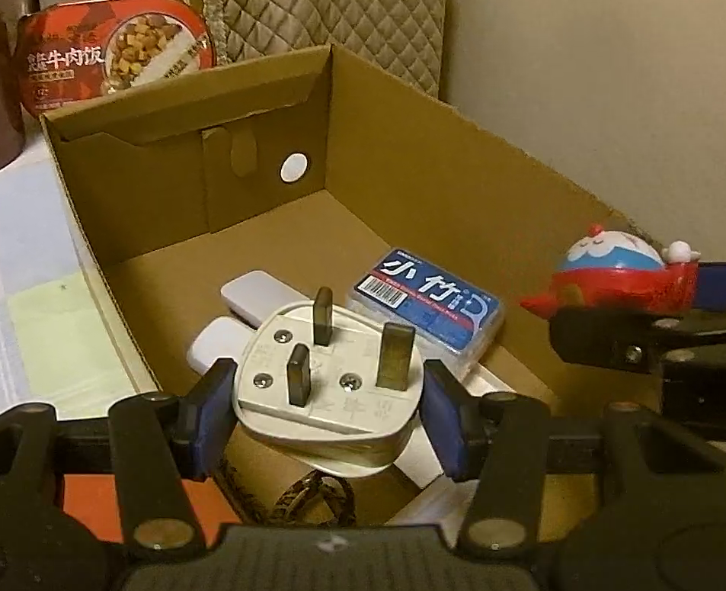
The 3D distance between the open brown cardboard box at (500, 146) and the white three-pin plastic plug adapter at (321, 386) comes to 20.7 cm.
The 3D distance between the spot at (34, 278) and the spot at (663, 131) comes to 76.5 cm.
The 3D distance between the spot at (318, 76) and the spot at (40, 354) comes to 27.1 cm.
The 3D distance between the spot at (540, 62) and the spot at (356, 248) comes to 56.3 cm.
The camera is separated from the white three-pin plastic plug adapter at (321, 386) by 14.2 cm.
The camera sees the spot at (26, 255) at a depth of 37.9 cm.
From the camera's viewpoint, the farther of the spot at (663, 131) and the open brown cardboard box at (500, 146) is the spot at (663, 131).
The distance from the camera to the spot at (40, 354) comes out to 31.9 cm.
